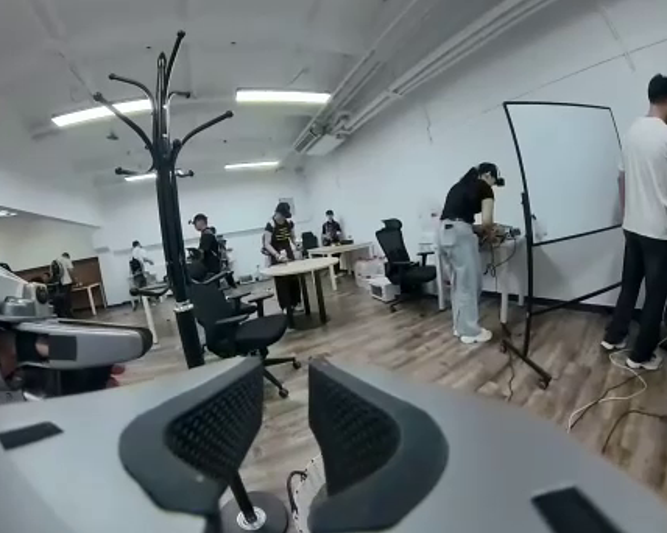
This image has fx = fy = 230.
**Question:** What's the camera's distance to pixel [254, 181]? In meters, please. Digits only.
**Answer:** 5.454

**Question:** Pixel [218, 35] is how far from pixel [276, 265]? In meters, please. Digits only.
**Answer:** 2.997

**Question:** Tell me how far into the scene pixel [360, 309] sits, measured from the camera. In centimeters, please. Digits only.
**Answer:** 313.7

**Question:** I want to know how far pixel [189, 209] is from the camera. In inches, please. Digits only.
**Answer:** 192.0

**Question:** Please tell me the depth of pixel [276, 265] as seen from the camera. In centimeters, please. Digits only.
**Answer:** 303.8

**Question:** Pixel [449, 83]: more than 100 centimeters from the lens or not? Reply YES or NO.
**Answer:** YES

